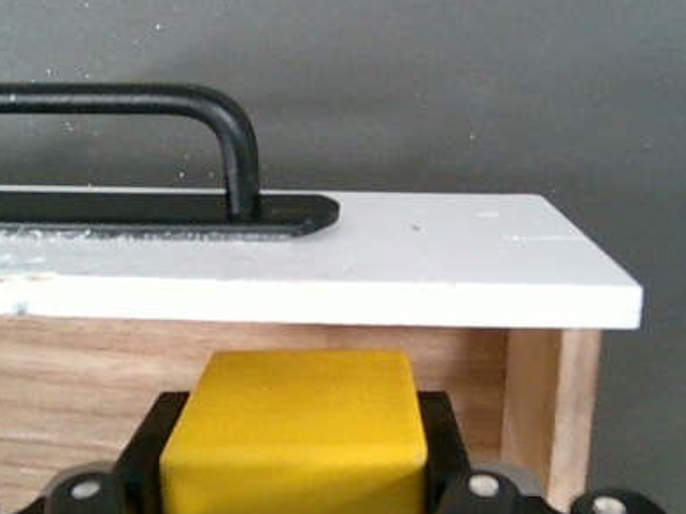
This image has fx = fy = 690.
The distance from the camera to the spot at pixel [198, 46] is 29.8 centimetres.
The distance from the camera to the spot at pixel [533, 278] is 14.1 centimetres.
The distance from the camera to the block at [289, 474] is 12.8 centimetres.
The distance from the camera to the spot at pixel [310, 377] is 15.7 centimetres.
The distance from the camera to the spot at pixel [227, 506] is 12.9 centimetres.
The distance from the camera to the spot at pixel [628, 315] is 13.8 centimetres.
